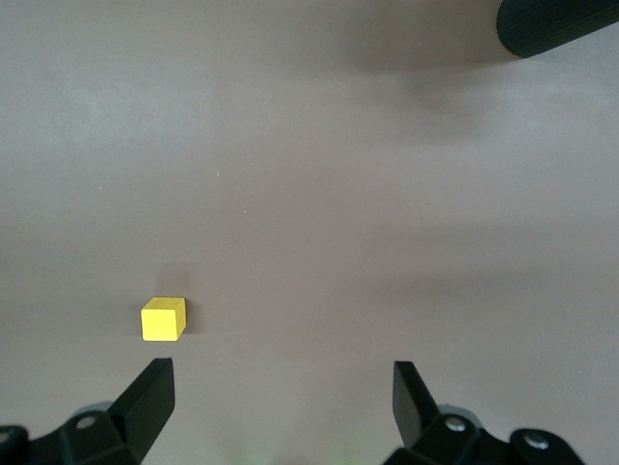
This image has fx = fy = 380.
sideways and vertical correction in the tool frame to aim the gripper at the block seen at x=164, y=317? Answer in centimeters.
Move 19.9 centimeters to the left and 10.4 centimeters down.
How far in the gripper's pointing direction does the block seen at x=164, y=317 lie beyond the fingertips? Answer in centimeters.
That'd be 37.0 centimeters.
